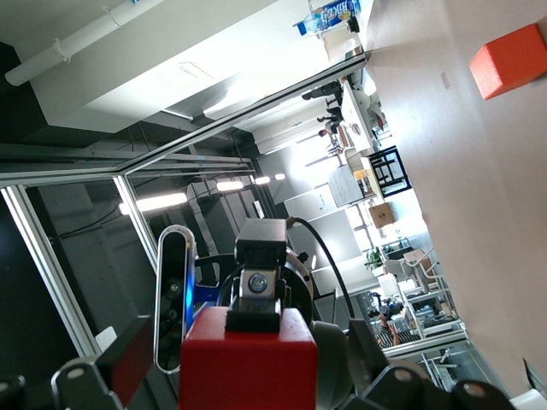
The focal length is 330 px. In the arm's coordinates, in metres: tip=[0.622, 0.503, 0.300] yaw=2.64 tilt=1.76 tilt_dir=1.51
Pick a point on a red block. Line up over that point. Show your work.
Red block: pixel (511, 60)
Spot straight below the gripper: (296, 313)
Error right in the image ~ 0.039 m
Error up in the image ~ -0.259 m, after correcting for the viewing angle (in raw pixels, the point is above the landing spot)
Image right, in the arm's axes = (cos(yaw), sin(yaw)) = (cos(2.64), sin(2.64)) = (-0.877, 0.481)
Image up, in the arm's axes = (-sin(yaw), cos(yaw)) = (-0.481, -0.877)
Move = error right * image right + error up * image up = 0.039 * (-0.877, 0.481) + (-0.259) * (-0.481, -0.877) = (0.090, 0.246) m
New position = tip + move = (0.622, 0.503) + (0.090, 0.246) = (0.712, 0.749) m
Length of the move = sqrt(0.090**2 + 0.246**2) = 0.262 m
Lined up already (within 0.02 m)? 0.262 >= 0.02, so no
